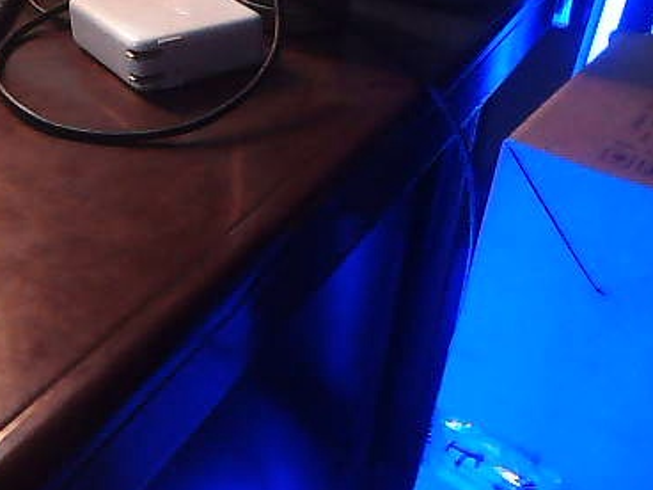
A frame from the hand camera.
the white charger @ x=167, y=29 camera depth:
40 centimetres.
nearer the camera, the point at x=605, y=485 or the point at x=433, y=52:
The point at x=605, y=485.
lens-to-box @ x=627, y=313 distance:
34 centimetres.
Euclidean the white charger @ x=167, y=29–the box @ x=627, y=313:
25 centimetres.
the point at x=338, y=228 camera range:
37 centimetres.
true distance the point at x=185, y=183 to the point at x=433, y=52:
20 centimetres.
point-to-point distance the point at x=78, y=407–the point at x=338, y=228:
16 centimetres.
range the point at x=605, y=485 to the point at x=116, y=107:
30 centimetres.
